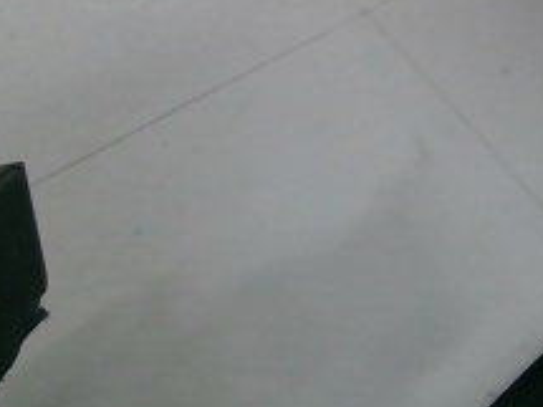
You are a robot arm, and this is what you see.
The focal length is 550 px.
| farther one between the surface at x=34, y=120 and the surface at x=508, y=97 | The surface at x=508, y=97. |
| nearer item, the surface at x=248, y=66 vs the surface at x=289, y=299 | The surface at x=289, y=299. |
| the surface at x=289, y=79 distance from viewpoint | 6 inches. |
| the surface at x=417, y=228 camera distance | 5 inches. |
| distance from the surface at x=508, y=97 to the surface at x=289, y=79 | 3 inches. |
